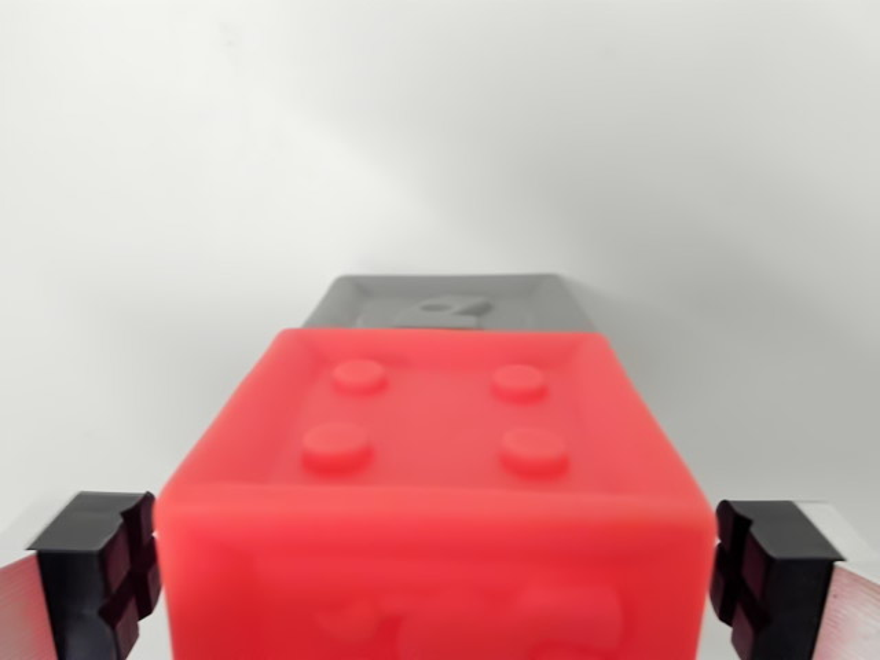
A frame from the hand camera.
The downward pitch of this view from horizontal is 74 deg.
